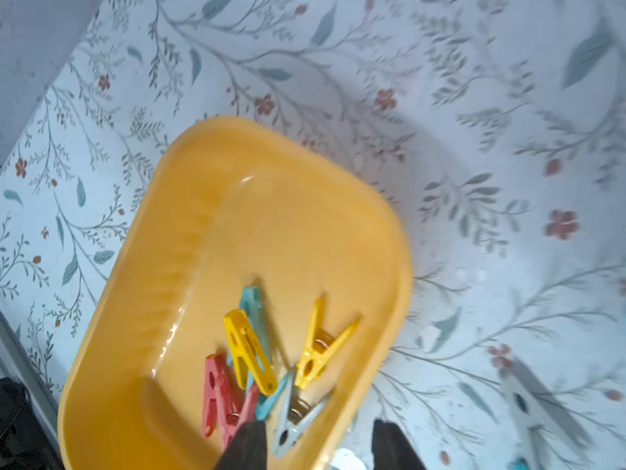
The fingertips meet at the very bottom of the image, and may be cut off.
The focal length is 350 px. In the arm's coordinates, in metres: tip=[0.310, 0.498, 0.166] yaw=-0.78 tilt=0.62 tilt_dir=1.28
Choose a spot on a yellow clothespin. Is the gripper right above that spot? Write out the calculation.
Yellow clothespin: pixel (323, 346)
Where the gripper would land: (371, 371)
Gap right in the picture ≈ -0.042 m
Gap up in the picture ≈ 0.000 m
Picture right, in the arm's axes = (cos(yaw), sin(yaw)) = (cos(-0.78), sin(-0.78)) = (0.711, -0.703)
Picture up, in the arm's axes = (-sin(yaw), cos(yaw)) = (0.703, 0.711)
Move = gap right × picture right + gap up × picture up = -0.042 × (0.711, -0.703) + 0.000 × (0.703, 0.711) = (-0.030, 0.030) m
Target = tip + move = (0.310, 0.498) + (-0.030, 0.030) = (0.280, 0.528) m
Length of the move = √((-0.030)² + 0.030²) = 0.042 m
Lined up (within 0.02 m)? 0.042 ≥ 0.02, so no
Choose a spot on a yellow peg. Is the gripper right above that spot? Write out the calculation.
Yellow peg: pixel (246, 350)
Where the gripper would land: (371, 371)
Gap right in the picture ≈ -0.088 m
Gap up in the picture ≈ -0.003 m
Picture right, in the arm's axes = (cos(yaw), sin(yaw)) = (cos(-0.78), sin(-0.78)) = (0.711, -0.703)
Picture up, in the arm's axes = (-sin(yaw), cos(yaw)) = (0.703, 0.711)
Move = gap right × picture right + gap up × picture up = -0.088 × (0.711, -0.703) + (-0.003) × (0.703, 0.711) = (-0.065, 0.060) m
Target = tip + move = (0.310, 0.498) + (-0.065, 0.060) = (0.245, 0.558) m
Length of the move = √((-0.065)² + 0.060²) = 0.088 m
Lined up (within 0.02 m)? 0.088 ≥ 0.02, so no
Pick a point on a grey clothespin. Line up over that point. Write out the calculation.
Grey clothespin: pixel (535, 413)
Where the gripper would land: (371, 371)
Gap right in the picture ≈ 0.085 m
Gap up in the picture ≈ -0.030 m
Picture right, in the arm's axes = (cos(yaw), sin(yaw)) = (cos(-0.78), sin(-0.78)) = (0.711, -0.703)
Picture up, in the arm's axes = (-sin(yaw), cos(yaw)) = (0.703, 0.711)
Move = gap right × picture right + gap up × picture up = 0.085 × (0.711, -0.703) + (-0.030) × (0.703, 0.711) = (0.039, -0.081) m
Target = tip + move = (0.310, 0.498) + (0.039, -0.081) = (0.349, 0.417) m
Length of the move = √(0.039² + (-0.081)²) = 0.090 m
Already lined up (within 0.02 m)? 0.090 ≥ 0.02, so no
